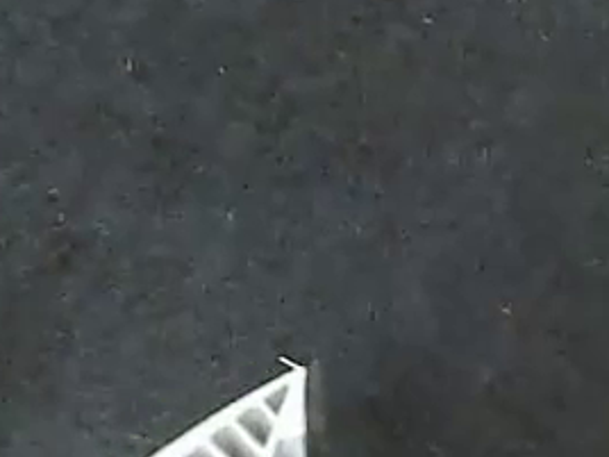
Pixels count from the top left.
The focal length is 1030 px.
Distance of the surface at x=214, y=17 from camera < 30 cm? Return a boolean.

true

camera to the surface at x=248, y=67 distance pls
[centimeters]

17.8 cm or so.

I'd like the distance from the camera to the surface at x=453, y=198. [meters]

Roughly 0.183 m.

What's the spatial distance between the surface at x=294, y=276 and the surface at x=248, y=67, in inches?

Best guess: 1.4 in.

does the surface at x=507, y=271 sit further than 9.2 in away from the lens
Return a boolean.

false

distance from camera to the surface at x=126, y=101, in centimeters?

It's about 17.3 cm away.

